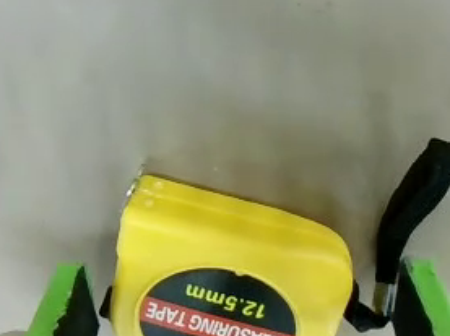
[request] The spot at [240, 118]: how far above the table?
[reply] 0 millimeters
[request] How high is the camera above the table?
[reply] 128 millimeters
